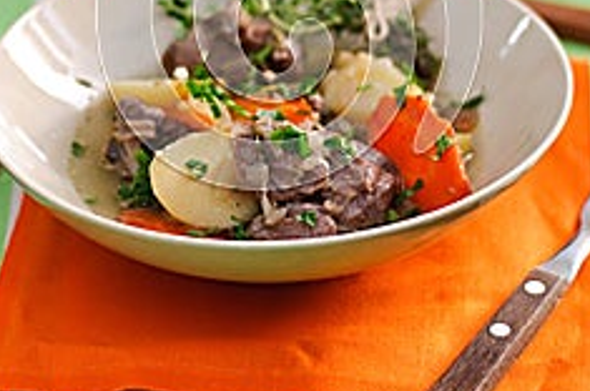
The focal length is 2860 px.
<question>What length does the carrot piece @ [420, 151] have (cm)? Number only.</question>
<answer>4</answer>
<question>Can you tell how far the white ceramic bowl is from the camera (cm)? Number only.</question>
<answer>109</answer>
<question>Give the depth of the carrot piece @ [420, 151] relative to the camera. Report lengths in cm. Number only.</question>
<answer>99</answer>
